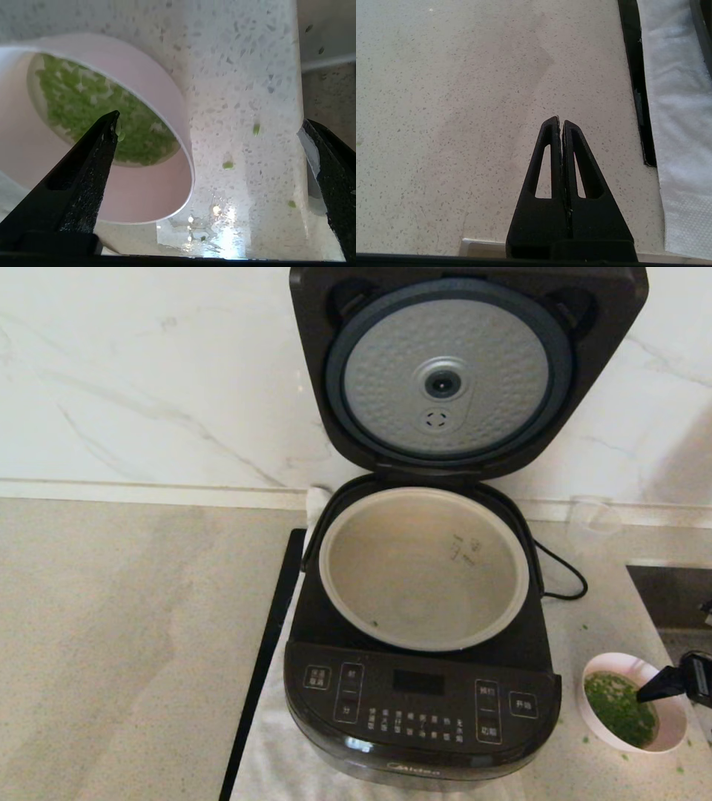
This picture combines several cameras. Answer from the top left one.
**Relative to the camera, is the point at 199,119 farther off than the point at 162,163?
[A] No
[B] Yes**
A

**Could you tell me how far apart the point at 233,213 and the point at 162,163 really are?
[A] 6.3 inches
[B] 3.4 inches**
B

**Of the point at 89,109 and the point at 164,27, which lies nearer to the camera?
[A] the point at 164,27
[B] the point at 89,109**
A

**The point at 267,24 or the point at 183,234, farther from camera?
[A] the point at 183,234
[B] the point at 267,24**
A

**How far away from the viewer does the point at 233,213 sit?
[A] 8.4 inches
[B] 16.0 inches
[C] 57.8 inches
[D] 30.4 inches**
A

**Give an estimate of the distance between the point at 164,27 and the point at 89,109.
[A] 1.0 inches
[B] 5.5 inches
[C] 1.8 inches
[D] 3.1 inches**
D

